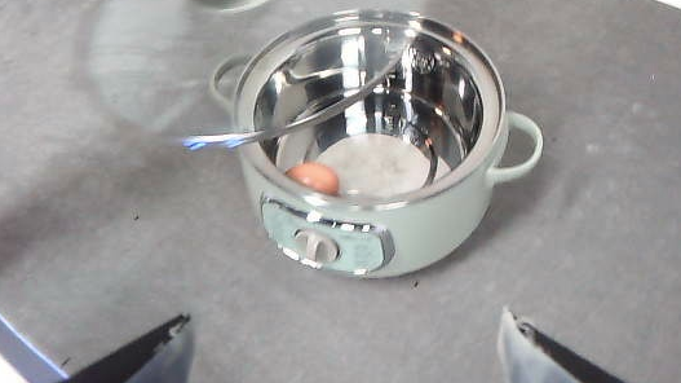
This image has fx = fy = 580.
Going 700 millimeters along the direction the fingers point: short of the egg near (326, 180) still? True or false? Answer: False
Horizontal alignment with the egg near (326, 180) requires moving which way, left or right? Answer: Left
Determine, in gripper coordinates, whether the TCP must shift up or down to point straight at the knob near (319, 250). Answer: Down
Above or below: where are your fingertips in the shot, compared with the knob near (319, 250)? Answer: Below
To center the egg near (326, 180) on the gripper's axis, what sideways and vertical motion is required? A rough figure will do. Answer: Left by 3 centimeters / down by 9 centimeters
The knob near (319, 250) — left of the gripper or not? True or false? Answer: True
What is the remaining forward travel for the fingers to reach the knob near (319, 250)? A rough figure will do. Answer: 33 centimeters
